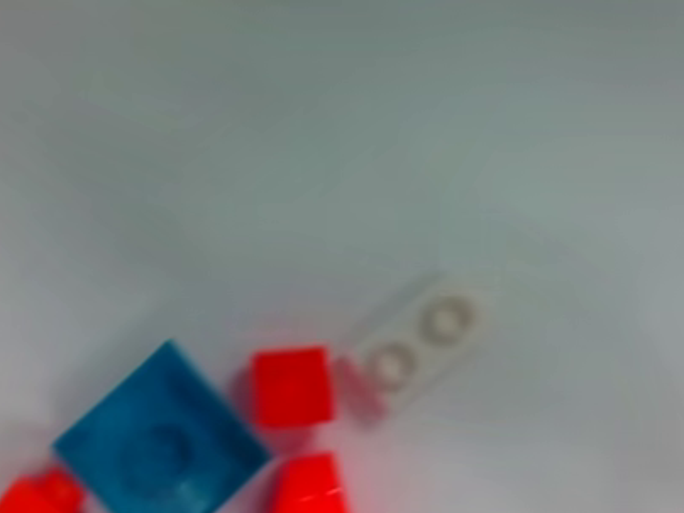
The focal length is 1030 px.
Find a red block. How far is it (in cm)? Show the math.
Pixel: (290, 388)
Edges: (249, 391), (332, 385)
Apparent size = sqrt((332 - 249)^2 + (391 - 385)^2) = 83 px
Real size ≈ 1.7 cm
Distance = focal length * real size / apparent size = 1030 * 1.7 / 83 = 21.1 cm
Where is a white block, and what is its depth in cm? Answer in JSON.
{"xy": [417, 344], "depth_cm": 21.5}
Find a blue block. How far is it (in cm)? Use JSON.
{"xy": [158, 452], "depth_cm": 20.6}
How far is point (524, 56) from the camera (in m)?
0.242
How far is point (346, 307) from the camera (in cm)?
22.5
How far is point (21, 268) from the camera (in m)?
0.221
